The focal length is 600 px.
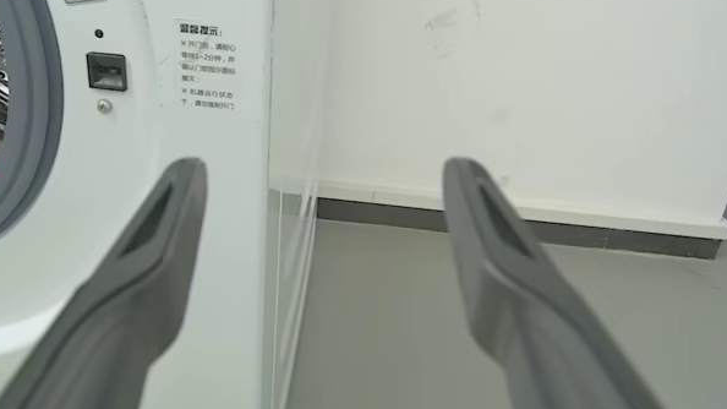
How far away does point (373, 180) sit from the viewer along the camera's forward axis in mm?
1056

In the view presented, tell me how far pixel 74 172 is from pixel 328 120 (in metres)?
0.65

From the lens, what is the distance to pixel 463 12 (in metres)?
0.90

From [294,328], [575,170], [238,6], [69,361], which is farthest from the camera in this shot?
[575,170]

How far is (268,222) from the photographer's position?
0.38 metres

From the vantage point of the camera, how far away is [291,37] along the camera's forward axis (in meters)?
0.38

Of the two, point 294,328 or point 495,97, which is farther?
point 495,97

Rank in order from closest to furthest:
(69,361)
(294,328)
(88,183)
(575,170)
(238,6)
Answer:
(69,361), (238,6), (88,183), (294,328), (575,170)

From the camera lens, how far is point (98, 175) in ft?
1.24

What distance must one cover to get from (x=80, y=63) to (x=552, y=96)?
78.4 cm

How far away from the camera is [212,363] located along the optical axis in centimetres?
43.5

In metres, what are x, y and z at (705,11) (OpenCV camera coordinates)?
(0.500, -0.283, 0.889)

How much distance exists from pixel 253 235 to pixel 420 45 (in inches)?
25.14

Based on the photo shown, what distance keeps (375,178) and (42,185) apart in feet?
2.32

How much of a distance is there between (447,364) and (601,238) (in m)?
0.42

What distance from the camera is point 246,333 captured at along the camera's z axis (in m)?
0.42

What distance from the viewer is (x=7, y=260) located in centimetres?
42.2

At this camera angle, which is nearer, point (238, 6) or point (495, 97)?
point (238, 6)

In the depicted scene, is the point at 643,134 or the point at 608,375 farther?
the point at 643,134

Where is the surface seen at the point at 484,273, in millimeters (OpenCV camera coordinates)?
(17, 10, 91)

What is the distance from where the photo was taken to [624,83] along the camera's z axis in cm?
94.8

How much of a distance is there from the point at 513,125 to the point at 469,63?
12.9cm

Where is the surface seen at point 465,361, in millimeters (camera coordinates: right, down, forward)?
(134, 207, 842)
